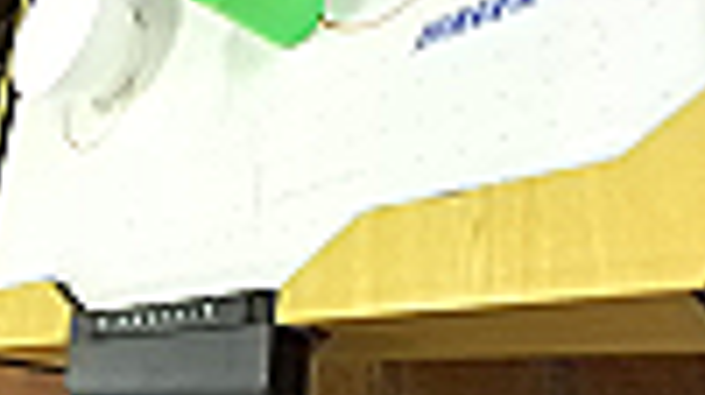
So which is further, point [137, 193] or point [172, 349]?
a: point [137, 193]
b: point [172, 349]
Answer: a
What's the distance to point [489, 271] from the camera position?
a: 24.3 in
b: 6.0 in
c: 12.1 in
Answer: c
Compared with point [271, 17], is point [102, 264] farther from the camera?
a: No
b: Yes
Answer: b
Please estimate how far point [172, 349] lies from point [229, 257].
a: 9.4 in
b: 2.9 in
c: 5.2 in
d: 1.6 in
Answer: b
Give me the direct distance from point [489, 271] to point [102, 264].
a: 63.9 in
b: 30.4 in
c: 14.5 in
Answer: c
Give the depth of point [229, 257] relative to the camera.
a: 31.8 in
b: 57.9 in
c: 9.6 in
d: 17.5 in
Answer: d
